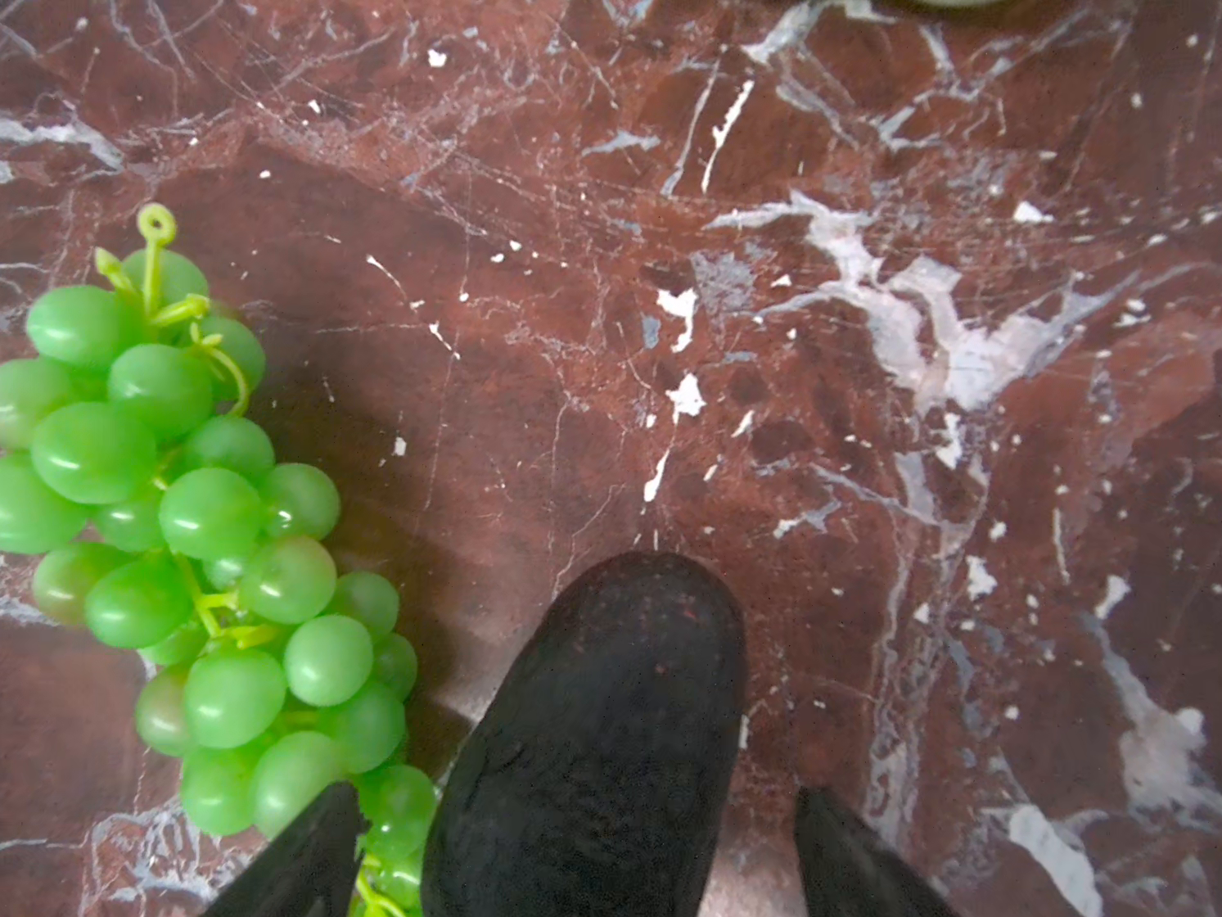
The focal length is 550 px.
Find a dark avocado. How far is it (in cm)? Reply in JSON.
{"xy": [575, 830], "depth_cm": 9.4}
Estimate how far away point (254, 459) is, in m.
0.127
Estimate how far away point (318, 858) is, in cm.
7.9
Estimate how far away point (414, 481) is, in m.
0.161
